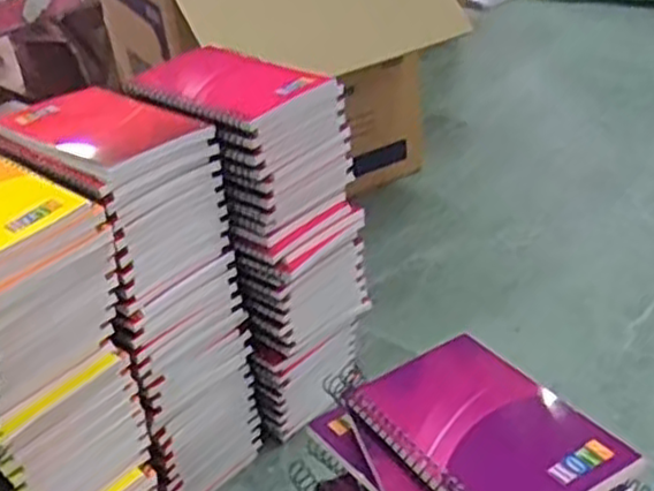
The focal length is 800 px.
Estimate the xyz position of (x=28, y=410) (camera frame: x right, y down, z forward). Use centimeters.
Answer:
(-16.7, 9.2, 45.4)

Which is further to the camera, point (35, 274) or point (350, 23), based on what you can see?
point (350, 23)

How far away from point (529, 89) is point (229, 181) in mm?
860

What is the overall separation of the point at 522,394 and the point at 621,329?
362 millimetres

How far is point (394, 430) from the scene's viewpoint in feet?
1.288

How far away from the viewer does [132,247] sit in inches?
19.11

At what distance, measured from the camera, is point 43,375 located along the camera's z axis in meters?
0.455

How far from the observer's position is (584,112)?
3.970 feet

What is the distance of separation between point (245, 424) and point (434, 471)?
289 mm

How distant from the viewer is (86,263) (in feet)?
1.476

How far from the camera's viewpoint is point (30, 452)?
46.1 centimetres

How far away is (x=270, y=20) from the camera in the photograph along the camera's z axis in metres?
1.012

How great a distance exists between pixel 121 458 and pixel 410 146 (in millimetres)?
586

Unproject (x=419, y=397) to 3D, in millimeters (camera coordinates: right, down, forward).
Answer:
(48, 79, 416)

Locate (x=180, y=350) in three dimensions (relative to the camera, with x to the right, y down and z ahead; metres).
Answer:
(-0.098, 0.071, 0.541)

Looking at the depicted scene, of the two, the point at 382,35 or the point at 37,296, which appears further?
the point at 382,35

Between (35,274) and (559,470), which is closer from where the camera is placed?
(559,470)

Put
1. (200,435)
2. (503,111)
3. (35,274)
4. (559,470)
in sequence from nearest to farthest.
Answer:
(559,470), (35,274), (200,435), (503,111)

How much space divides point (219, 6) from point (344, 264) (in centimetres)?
54.0

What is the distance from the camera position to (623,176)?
921mm

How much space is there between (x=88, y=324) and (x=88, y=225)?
66mm

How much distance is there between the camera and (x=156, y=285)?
0.511m

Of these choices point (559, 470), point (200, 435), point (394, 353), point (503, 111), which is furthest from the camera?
point (503, 111)
